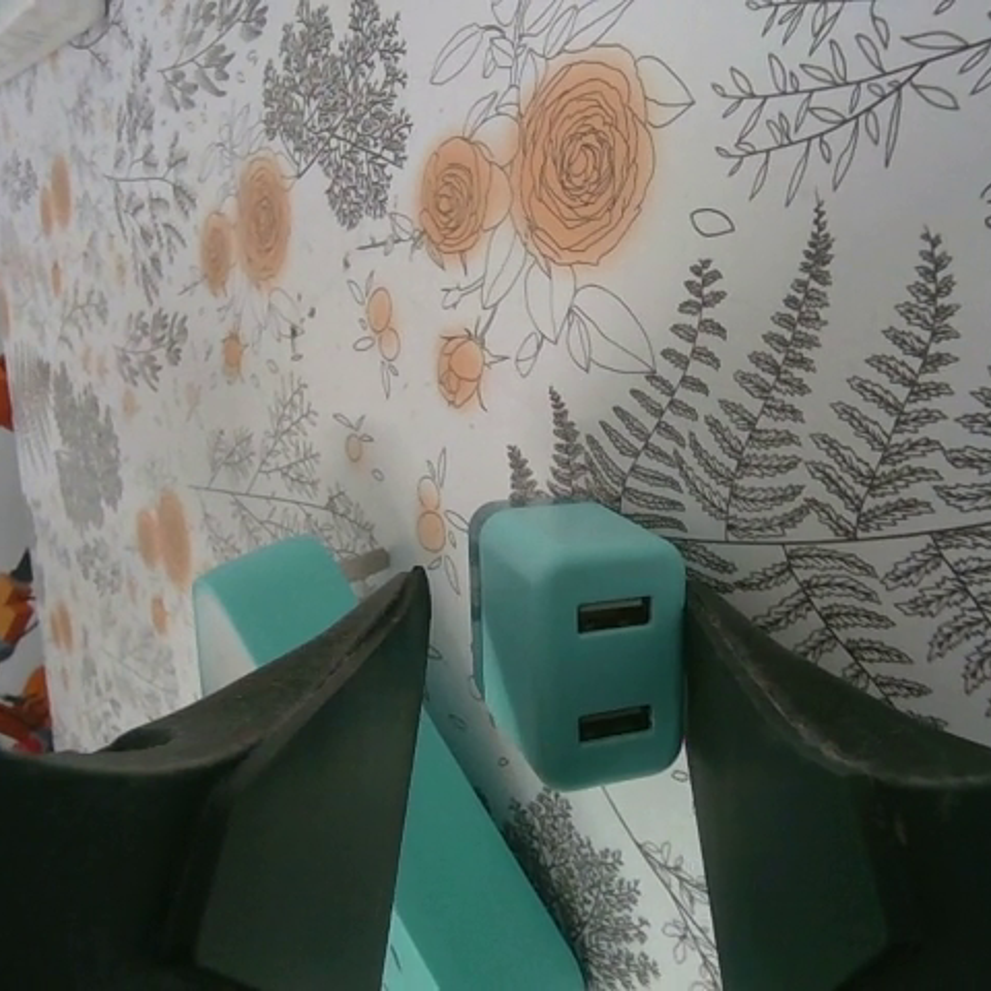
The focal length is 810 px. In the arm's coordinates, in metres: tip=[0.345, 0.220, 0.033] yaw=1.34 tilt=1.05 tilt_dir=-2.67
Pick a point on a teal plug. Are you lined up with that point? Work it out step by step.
Teal plug: pixel (583, 663)
Going straight down, the gripper lands at: (550, 596)
Error right in the image ≈ 0.019 m
Error up in the image ≈ -0.006 m
Image right, in the arm's axes = (cos(yaw), sin(yaw)) = (cos(1.34), sin(1.34)) = (0.229, 0.973)
Image up, in the arm's axes = (-sin(yaw), cos(yaw)) = (-0.973, 0.229)
Move = error right × image right + error up × image up = 0.019 × (0.229, 0.973) + (-0.006) × (-0.973, 0.229) = (0.010, 0.017) m
Goal = tip + move = (0.345, 0.220) + (0.010, 0.017) = (0.355, 0.237) m
Length of the move = √(0.010² + 0.017²) = 0.01972 m
Lined up (within 0.02 m)? 0.01972 < 0.02, so yes
